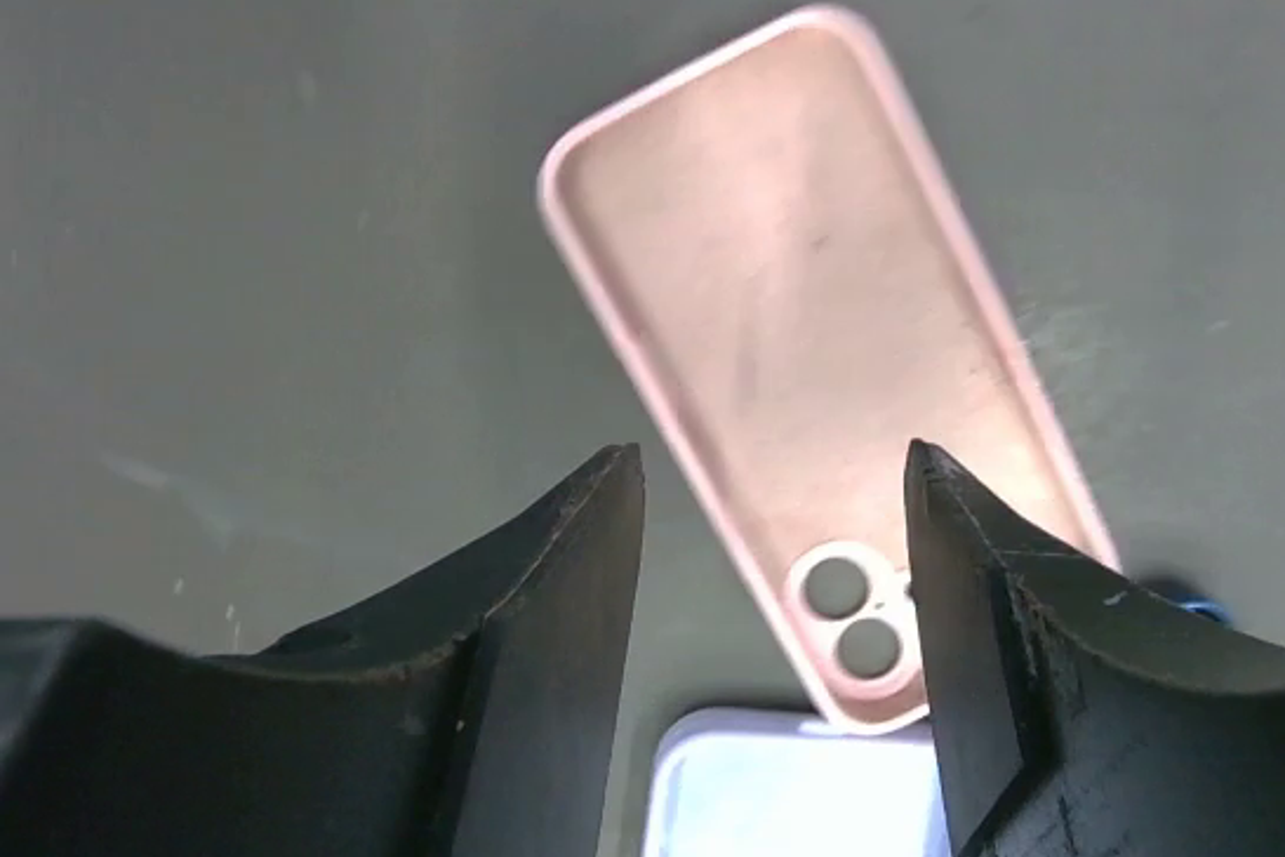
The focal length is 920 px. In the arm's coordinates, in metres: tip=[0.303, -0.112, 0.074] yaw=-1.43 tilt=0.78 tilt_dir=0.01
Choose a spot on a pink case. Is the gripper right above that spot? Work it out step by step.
Pink case: pixel (801, 326)
Spot straight below the gripper: (744, 412)
Gap right in the picture ≈ 0.013 m
Gap up in the picture ≈ 0.019 m
Picture right, in the arm's axes = (cos(yaw), sin(yaw)) = (cos(-1.43), sin(-1.43)) = (0.140, -0.990)
Picture up, in the arm's axes = (-sin(yaw), cos(yaw)) = (0.990, 0.140)
Move = gap right × picture right + gap up × picture up = 0.013 × (0.140, -0.990) + 0.019 × (0.990, 0.140) = (0.021, -0.010) m
Goal = tip + move = (0.303, -0.112) + (0.021, -0.010) = (0.324, -0.122) m
Distance to move = √(0.021² + (-0.010)²) = 0.023 m
Lined up (within 0.02 m)? 0.023 ≥ 0.02, so no
